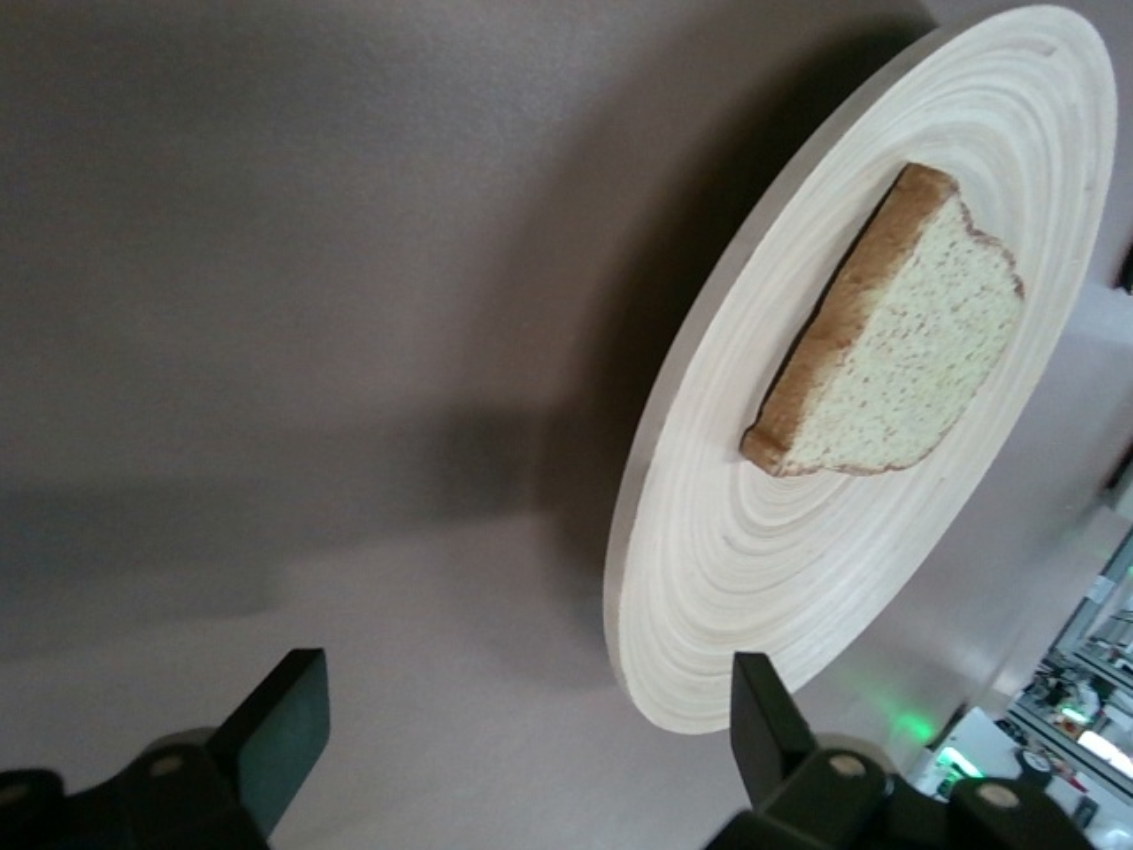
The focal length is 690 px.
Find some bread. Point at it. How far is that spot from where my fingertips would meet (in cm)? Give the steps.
Where the fingertips would meet: at (529, 692), depth ≈ 16.4 cm
Bread: at (917, 314), depth ≈ 26.2 cm
Forward = object depth - fingertip depth = 26.2 - 16.4 = 9.8 cm
Right of the fingertips ≈ 14.3 cm
Down from the fingertips ≈ -10.8 cm
Distance = sqrt(forward^2 + right^2 + down^2) = sqrt(9.8^2 + 14.3^2 + (-10.8)^2) = 20.4 cm
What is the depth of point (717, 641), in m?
0.30
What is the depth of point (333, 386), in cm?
16.2
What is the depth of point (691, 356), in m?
0.17
